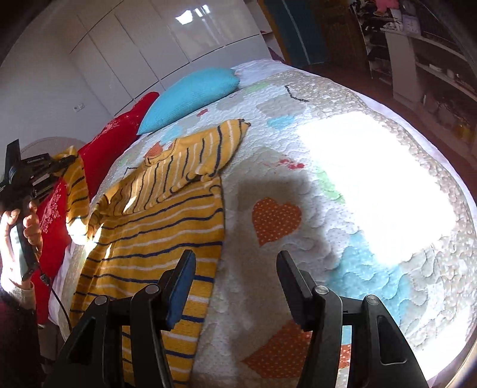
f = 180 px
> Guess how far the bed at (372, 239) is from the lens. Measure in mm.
132
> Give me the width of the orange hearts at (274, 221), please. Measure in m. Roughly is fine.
0.05
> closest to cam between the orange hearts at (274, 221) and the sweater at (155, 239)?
orange hearts
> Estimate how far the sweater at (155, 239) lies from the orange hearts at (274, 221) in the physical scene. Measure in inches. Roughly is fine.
7
